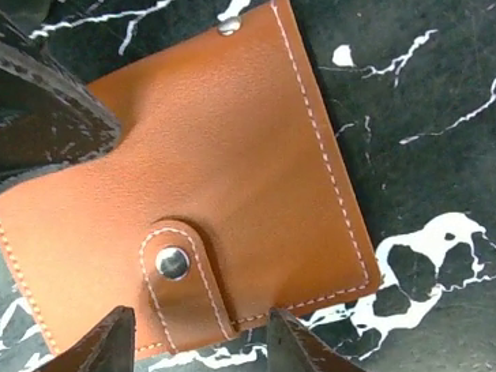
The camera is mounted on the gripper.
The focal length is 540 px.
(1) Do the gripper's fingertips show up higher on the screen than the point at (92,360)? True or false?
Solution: true
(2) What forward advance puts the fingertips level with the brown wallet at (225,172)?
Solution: 1.1 in
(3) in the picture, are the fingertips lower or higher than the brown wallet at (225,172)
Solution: lower
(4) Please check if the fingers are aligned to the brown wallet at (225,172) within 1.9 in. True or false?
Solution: true
